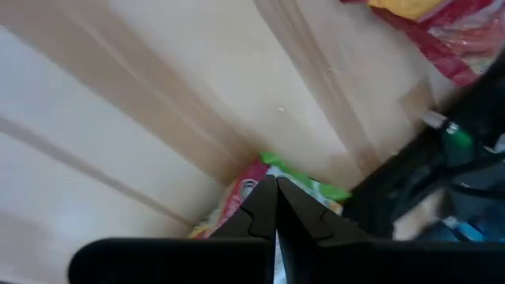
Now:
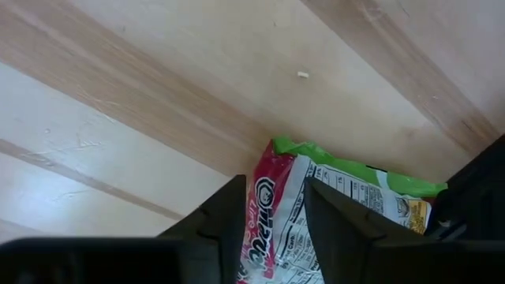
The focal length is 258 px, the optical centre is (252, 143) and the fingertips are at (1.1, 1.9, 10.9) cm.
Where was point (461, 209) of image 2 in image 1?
[357, 210]
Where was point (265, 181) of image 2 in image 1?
[250, 182]
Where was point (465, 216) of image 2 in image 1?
[359, 216]
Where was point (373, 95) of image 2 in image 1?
[319, 129]
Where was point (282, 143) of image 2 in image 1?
[265, 157]
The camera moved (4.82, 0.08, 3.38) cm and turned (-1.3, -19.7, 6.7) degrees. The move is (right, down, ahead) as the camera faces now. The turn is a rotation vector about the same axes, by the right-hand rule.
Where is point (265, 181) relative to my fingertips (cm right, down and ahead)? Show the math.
Match in image 1: (250, 182)
Lens distortion: small
Corrected for the turn = (250, 182) rotated by (1.3, 19.7, -6.7) degrees = (346, 173)
Disparity in x = 346 - 265 = 81 px
Pixels from centre = 346 - 252 = 94 px
Depth = (focal length * move right - pixels from centre * move ahead) / disparity = (258 * 4.82 - 94 * 3.38) / 81 = (1243.56 - 317.72) / 81 = 925.84 / 81 = 11.4 cm
Right of the camera = (x - centre x) * depth / focal length = (265 - 252) * 11.4 / 258 = 0.6 cm
Down from the camera = (y - centre y) * depth / focal length = (181 - 143) * 11.4 / 258 = 1.7 cm
From the fingertips = (right, down, depth) - fingertips = (0.6, 1.7, 11.4) - (1.1, 1.9, 10.9) = (-0.5, -0.2, 0.5) cm
Between the fingers? maybe
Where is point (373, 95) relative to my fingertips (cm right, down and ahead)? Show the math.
Match in image 1: (319, 129)
Lens distortion: small
Corrected for the turn = (319, 129) rotated by (1.3, 19.7, -6.7) degrees = (425, 105)
Disparity in x = 425 - 373 = 52 px
Pixels from centre = 425 - 252 = 173 px
Depth = (focal length * move right - pixels from centre * move ahead) / disparity = (258 * 4.82 - 173 * 3.38) / 52 = (1243.56 - 584.74) / 52 = 658.82 / 52 = 12.7 cm
Right of the camera = (x - centre x) * depth / focal length = (373 - 252) * 12.7 / 258 = 6.0 cm
Down from the camera = (y - centre y) * depth / focal length = (95 - 143) * 12.7 / 258 = -2.4 cm
From the fingertips = (right, down, depth) - fingertips = (6.0, -2.4, 12.7) - (1.1, 1.9, 10.9) = (4.9, -4.3, 1.8) cm
Between the fingers? no
